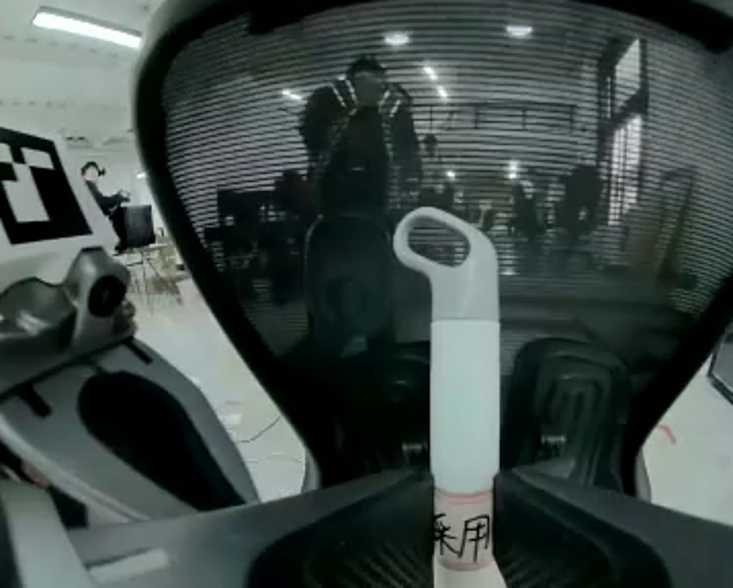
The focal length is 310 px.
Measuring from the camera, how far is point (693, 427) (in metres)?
0.779

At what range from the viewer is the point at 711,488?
0.498 metres

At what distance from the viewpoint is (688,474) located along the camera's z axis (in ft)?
1.961

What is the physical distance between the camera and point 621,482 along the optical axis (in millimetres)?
245

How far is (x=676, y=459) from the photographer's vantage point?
2.226 feet
